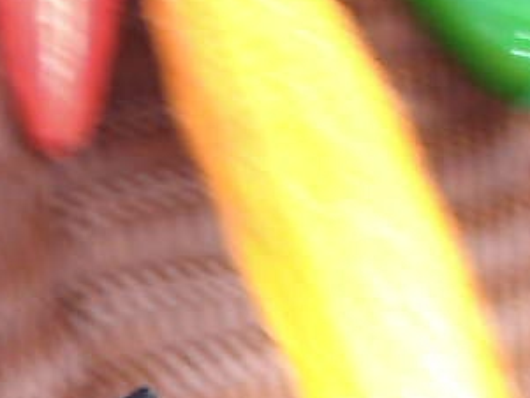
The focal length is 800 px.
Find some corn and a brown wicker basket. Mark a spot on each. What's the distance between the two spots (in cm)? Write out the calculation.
Corn: at (338, 229), depth ≈ 16.7 cm
Brown wicker basket: at (6, 287), depth ≈ 17.7 cm
Difference in the image plane ≈ 7.5 cm
Depth difference = 17.7 − 16.7 = 1.0 cm
Straight-line distance = √(difference in the image plane² + depth difference²) = √(7.5² + 1.0²) = 7.6 cm
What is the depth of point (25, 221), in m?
0.189
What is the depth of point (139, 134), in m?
0.209
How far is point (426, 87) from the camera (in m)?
0.225
